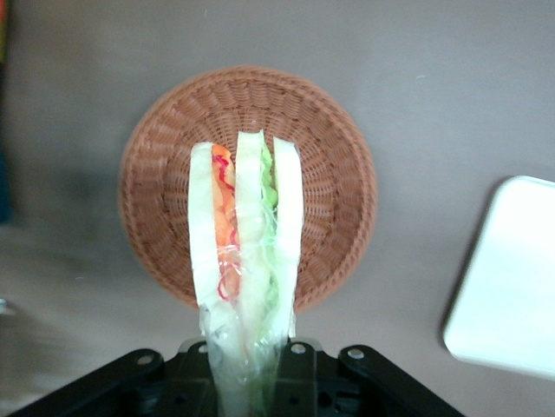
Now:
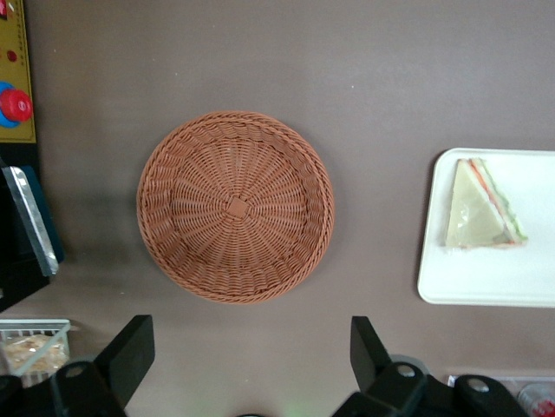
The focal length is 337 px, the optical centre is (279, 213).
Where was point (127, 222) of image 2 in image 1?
[103, 189]
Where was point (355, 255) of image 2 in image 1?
[379, 283]
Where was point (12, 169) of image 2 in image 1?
out of view
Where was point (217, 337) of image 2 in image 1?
hidden
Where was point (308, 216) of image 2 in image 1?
[334, 225]
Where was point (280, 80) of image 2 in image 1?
[335, 49]
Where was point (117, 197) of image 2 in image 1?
[97, 155]
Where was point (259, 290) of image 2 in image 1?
hidden
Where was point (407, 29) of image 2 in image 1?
[501, 19]
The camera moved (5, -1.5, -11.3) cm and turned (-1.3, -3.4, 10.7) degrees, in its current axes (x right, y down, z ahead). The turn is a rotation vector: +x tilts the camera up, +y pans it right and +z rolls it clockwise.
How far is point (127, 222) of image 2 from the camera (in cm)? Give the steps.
Match in image 1: (103, 189)
Lens distortion: small
Corrected for the turn = (103, 189) rotated by (1.3, 3.4, -10.7) degrees = (125, 213)
Shift in y = 213 − 222 = -9 px, too small to triangulate
Estimated depth ≈ 55.6 cm
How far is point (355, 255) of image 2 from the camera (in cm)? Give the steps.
Match in image 1: (379, 283)
Lens distortion: small
Corrected for the turn = (379, 283) rotated by (1.3, 3.4, -10.7) degrees = (411, 255)
Shift in x = 411 − 355 = 56 px
Pixels from centre = 411 − 279 = 132 px
Depth = (focal length × move right − pixels from centre × move ahead) / shift = (337 × 5 − 132 × (-11.3)) / 56 = (1685 − (-1491.6)) / 56 = 3176.6 / 56 = 56.7 cm
